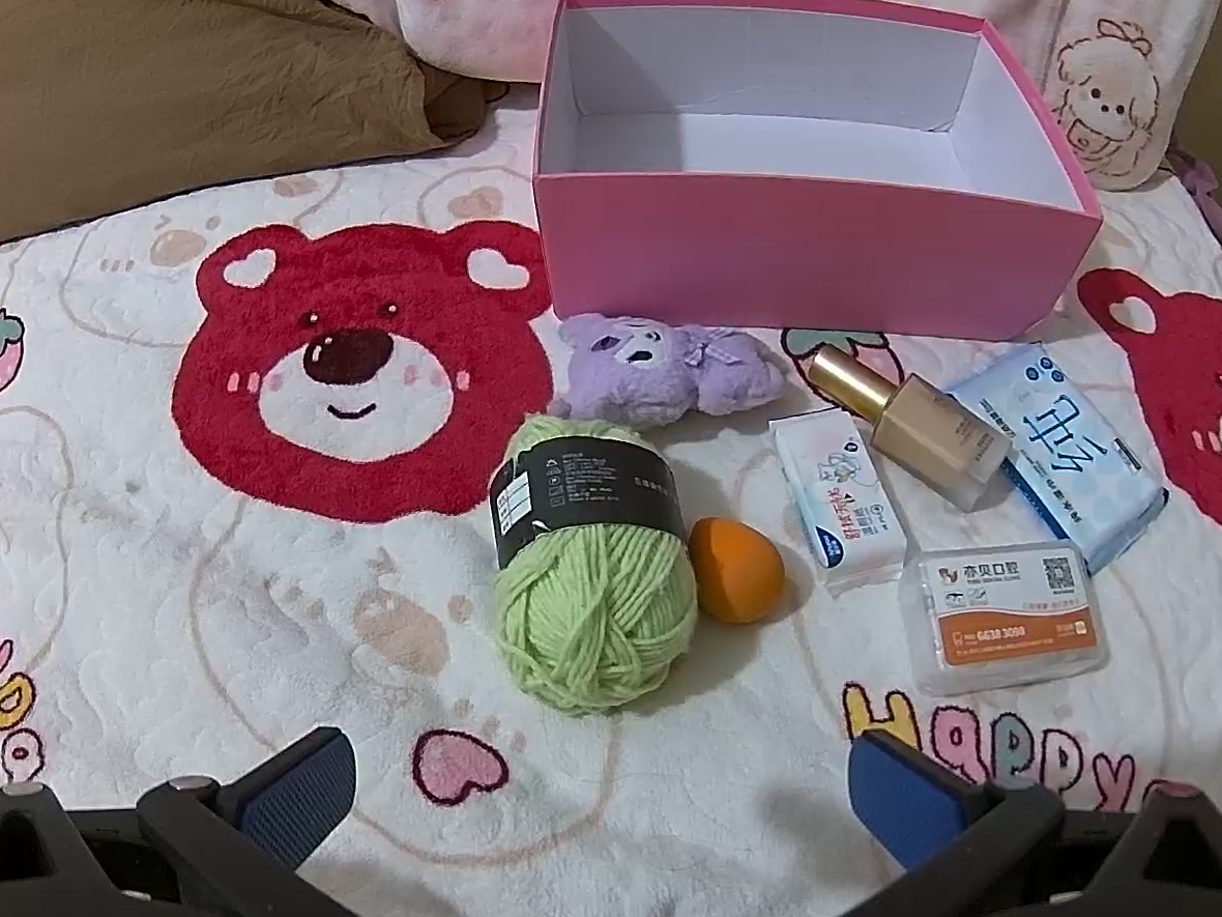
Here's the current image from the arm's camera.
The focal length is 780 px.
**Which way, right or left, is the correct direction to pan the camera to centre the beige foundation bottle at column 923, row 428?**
Right

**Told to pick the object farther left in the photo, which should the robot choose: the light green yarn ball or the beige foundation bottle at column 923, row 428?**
The light green yarn ball

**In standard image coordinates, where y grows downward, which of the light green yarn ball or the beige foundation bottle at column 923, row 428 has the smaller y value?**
The beige foundation bottle

